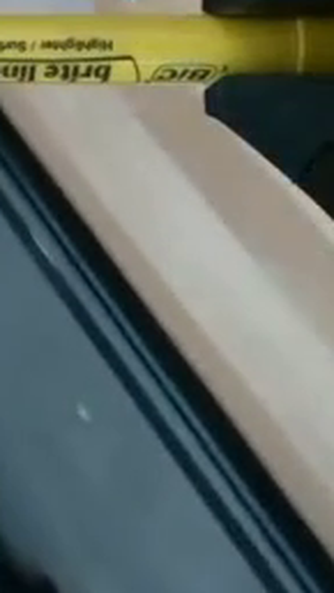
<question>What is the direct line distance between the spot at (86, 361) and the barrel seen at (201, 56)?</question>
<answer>About 82.9 inches.</answer>
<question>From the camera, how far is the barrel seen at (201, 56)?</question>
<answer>About 3.7 inches.</answer>
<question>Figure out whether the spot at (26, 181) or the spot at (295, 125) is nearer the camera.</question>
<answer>The spot at (295, 125).</answer>
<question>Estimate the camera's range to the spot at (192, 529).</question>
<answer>About 81.1 inches.</answer>
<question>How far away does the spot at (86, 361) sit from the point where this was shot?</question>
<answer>About 85.7 inches.</answer>
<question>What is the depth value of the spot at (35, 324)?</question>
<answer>About 91.2 inches.</answer>
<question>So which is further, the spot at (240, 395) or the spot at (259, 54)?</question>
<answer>The spot at (240, 395).</answer>
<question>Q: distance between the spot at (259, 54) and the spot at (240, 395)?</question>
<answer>About 15.4 inches.</answer>
